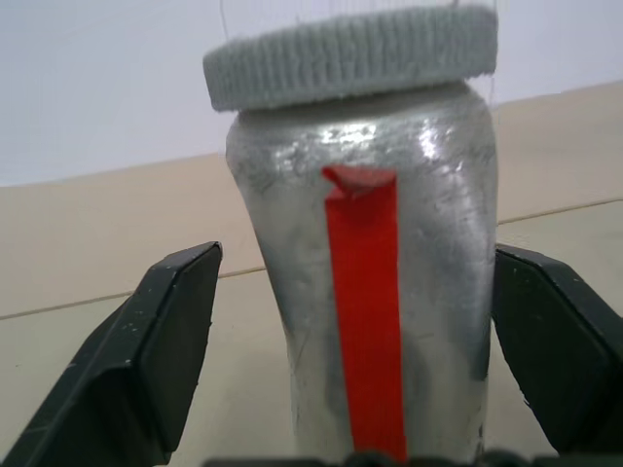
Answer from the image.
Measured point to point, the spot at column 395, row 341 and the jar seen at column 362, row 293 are 0.011 m apart.
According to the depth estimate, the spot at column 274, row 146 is 0.060 m from the camera.
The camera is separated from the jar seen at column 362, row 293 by 0.061 m.
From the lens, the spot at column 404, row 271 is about 0.061 m away.
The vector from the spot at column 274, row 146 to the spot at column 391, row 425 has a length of 0.053 m.
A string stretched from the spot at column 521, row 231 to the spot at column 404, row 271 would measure 0.184 m.
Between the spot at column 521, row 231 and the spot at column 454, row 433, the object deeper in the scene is the spot at column 521, row 231.
